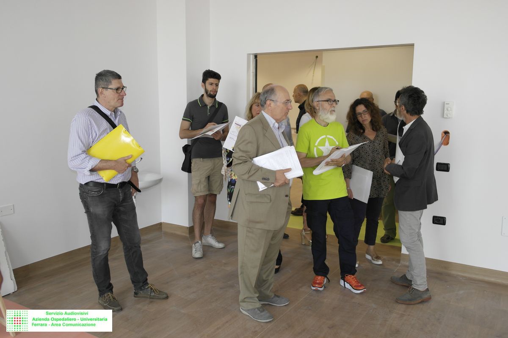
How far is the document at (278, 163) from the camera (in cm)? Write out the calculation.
Edges: (256, 181), (300, 165)
Physical span ≈ 32.9 cm
Span in the image = √((300 − 256)² + (181 − 165)²) = 47 px
Focal length ≈ 420 px
Distance = focal length × physical span / span in the image = 420 × 32.9 / 47 = 294.0 cm
